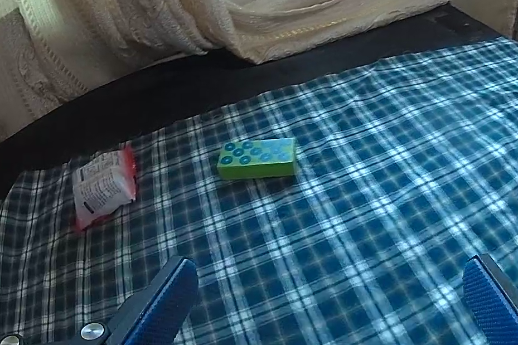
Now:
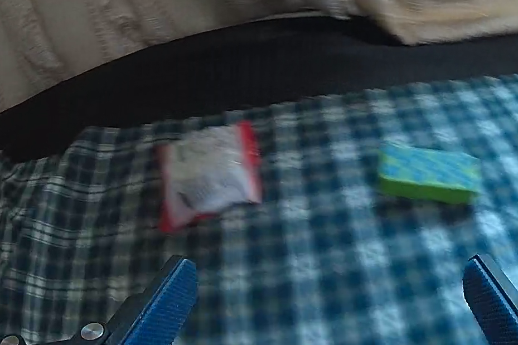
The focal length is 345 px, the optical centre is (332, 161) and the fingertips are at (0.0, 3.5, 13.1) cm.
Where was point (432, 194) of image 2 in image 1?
[259, 172]
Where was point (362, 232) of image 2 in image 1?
[208, 209]
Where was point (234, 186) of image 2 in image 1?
[119, 192]
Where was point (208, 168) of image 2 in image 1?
[100, 182]
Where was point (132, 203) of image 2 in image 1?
[56, 220]
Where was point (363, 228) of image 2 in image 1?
[209, 206]
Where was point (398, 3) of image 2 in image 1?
[245, 31]
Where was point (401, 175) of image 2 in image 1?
[233, 162]
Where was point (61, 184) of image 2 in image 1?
[6, 215]
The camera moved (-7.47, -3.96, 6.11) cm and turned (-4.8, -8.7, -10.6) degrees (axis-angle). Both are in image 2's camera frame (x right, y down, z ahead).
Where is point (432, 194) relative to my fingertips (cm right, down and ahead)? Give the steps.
Same point in image 1: (259, 172)
Lens distortion: small
Without the rotation = (259, 172) rotated by (4.8, 8.7, 10.6) degrees = (314, 135)
Parallax in x = 314 - 432 = -118 px
Pixels from centre = 314 - 332 = -18 px
Depth = (focal length · move right - pixels from centre · move ahead) / parallax = (345 · (-7.47) - (-18) · 6.11) / (-118) = (-2577.15 - (-109.98)) / (-118) = -2467.17 / (-118) = 20.9 cm
Right of the camera ≈ 6.3 cm
Down from the camera ≈ 2.1 cm
Offset = (right, down, depth) - fingertips = (6.3, 2.1, 20.9) - (0.0, 3.5, 13.1) = (6.3, -1.4, 7.8) cm
Between the fingers? no
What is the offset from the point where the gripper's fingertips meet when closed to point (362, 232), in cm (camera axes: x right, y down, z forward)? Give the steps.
Same point in image 1: (208, 209)
Lens distortion: too large to triangulate
Estimated depth ≈ 19.3 cm
Right of the camera = (x - centre x) · depth / focal length = (362 - 332) · 19.3 / 345 = 1.7 cm
Down from the camera = (y - centre y) · depth / focal length = (232 - 161) · 19.3 / 345 = 4.0 cm
Offset = (right, down, depth) - fingertips = (1.7, 4.0, 19.3) - (0.0, 3.5, 13.1) = (1.7, 0.5, 6.2) cm
Between the fingers? no
